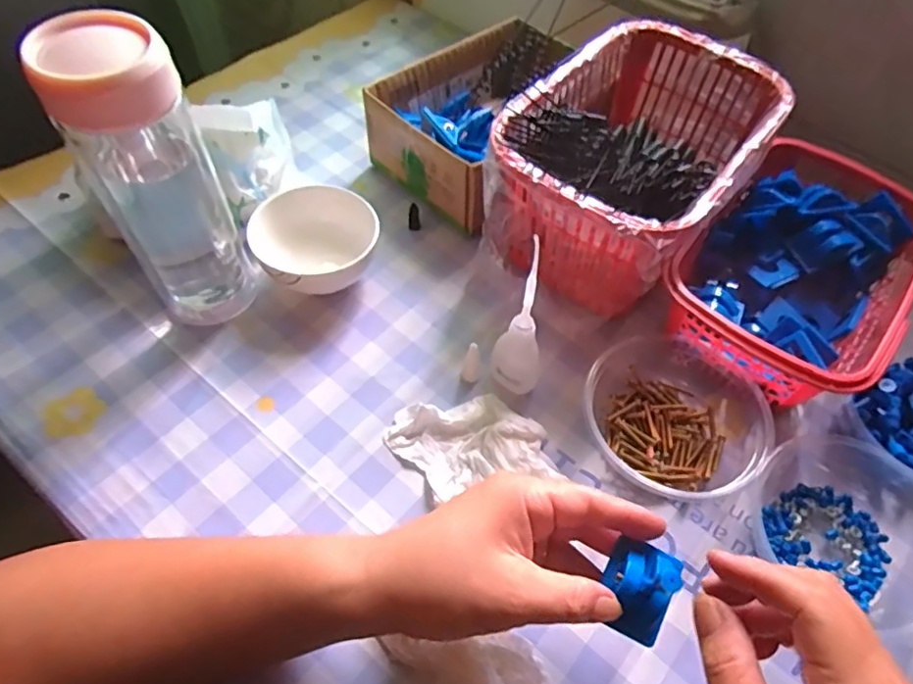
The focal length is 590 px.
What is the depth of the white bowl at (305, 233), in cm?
44.1
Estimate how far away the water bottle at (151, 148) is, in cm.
36.6
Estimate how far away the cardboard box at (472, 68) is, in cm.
51.2
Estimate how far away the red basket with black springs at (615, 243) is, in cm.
46.1
